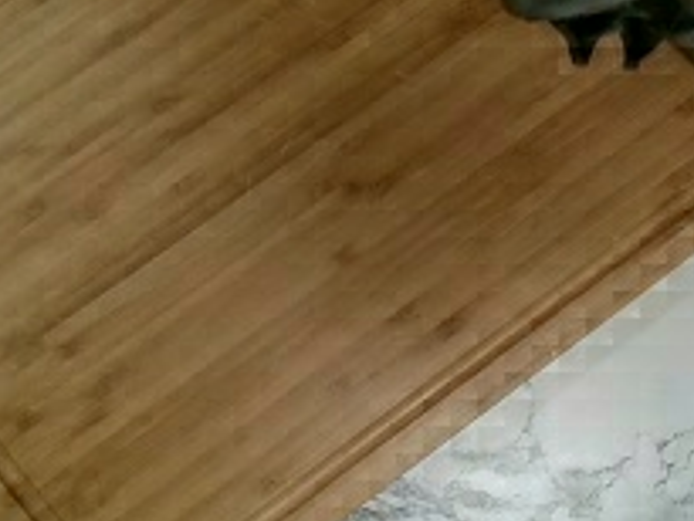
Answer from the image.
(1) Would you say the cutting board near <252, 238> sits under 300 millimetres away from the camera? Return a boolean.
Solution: false
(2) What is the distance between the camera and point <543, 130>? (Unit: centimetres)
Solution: It's about 44.2 centimetres away.
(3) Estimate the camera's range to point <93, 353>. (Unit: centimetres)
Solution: Close to 44.8 centimetres.
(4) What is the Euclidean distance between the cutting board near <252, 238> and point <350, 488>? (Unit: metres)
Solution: I get 0.112 metres.
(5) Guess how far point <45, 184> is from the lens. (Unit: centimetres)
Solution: Roughly 46.2 centimetres.
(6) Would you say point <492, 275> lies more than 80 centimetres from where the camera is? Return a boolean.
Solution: false
